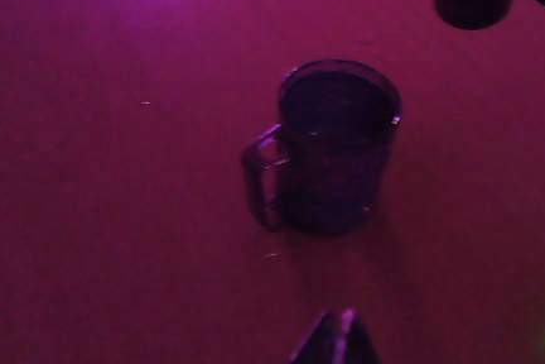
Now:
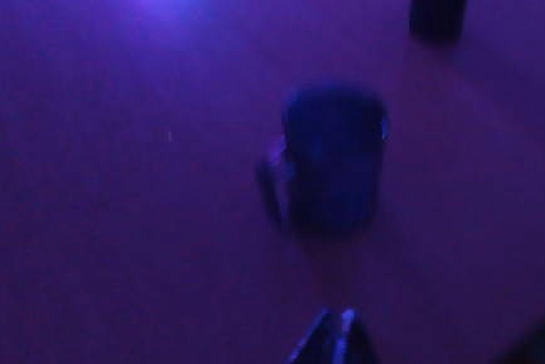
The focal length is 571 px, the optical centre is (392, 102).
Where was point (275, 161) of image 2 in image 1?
[266, 147]
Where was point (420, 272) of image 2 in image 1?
[420, 286]
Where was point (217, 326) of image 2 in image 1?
[183, 333]
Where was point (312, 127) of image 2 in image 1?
[311, 111]
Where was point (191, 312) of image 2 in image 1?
[153, 313]
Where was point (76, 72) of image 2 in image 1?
[50, 24]
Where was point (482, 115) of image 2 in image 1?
[498, 113]
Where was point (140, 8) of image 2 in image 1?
out of view
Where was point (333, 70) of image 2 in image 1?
[337, 47]
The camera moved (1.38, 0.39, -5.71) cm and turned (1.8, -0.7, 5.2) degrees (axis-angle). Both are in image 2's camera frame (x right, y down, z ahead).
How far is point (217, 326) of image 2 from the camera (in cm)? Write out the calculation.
In image 1: (183, 333)
Lens distortion: small
With the camera's turn undone = (183, 333) rotated by (-1.8, 0.7, -5.2) degrees = (211, 371)
Shift in y = 371 − 326 = 45 px
Pixels from centre = 371 − 102 = 269 px
Depth = (focal length × move down − pixels from centre × move ahead) / shift = (571 × 0.39 − 269 × (-5.71)) / 45 = (222.69 − (-1535.99)) / 45 = 1758.68 / 45 = 39.1 cm
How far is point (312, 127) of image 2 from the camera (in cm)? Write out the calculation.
In image 1: (311, 111)
Lens distortion: small
With the camera's turn undone = (311, 111) rotated by (-1.8, 0.7, -5.2) degrees = (320, 136)
Shift in y = 136 − 127 = 9 px, too small to triangulate
Depth by eye ≈ 43.8 cm
